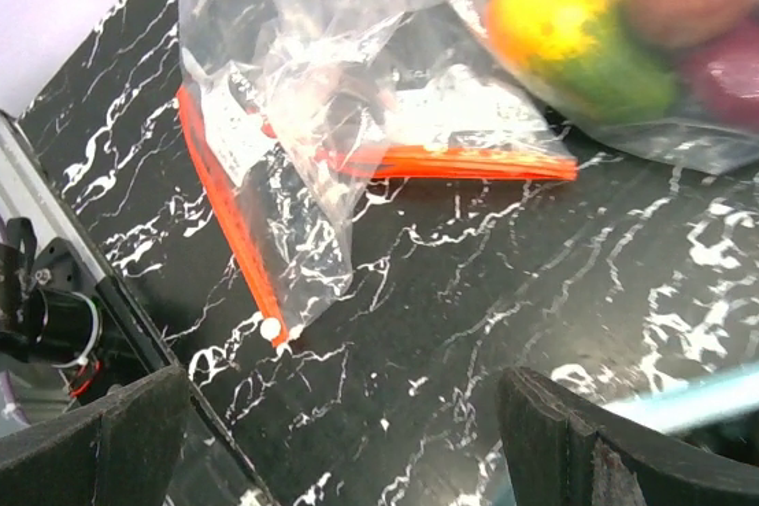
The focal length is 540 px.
**By how much, and which way, is the food at pixel [744, 76] off to the side of the gripper in mm? Digits only. Use signs: + is right.**
205

**how far do I still have to push forward to be even with the food at pixel [744, 76]
In mm, please. Digits only.**
186

